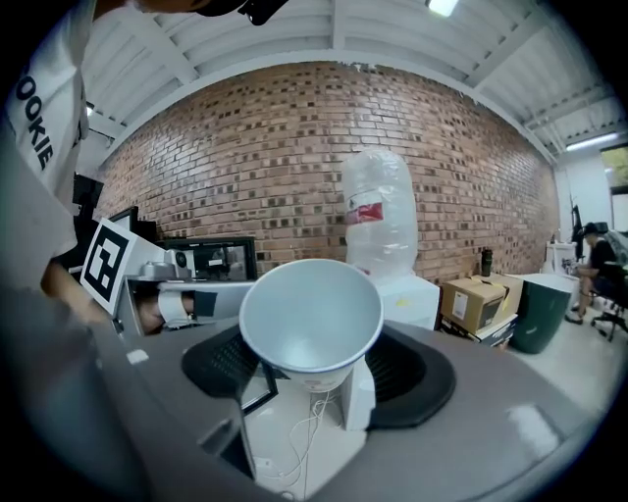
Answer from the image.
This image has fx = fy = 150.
Q: Point to the dispenser.
A: column 417, row 299
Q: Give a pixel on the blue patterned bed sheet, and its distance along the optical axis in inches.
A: Not in this picture.
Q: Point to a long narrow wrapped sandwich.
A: No long narrow wrapped sandwich visible.
Q: What is the distance between the camera and the cup at column 311, row 320? No need to be exact.
A: 4 inches.
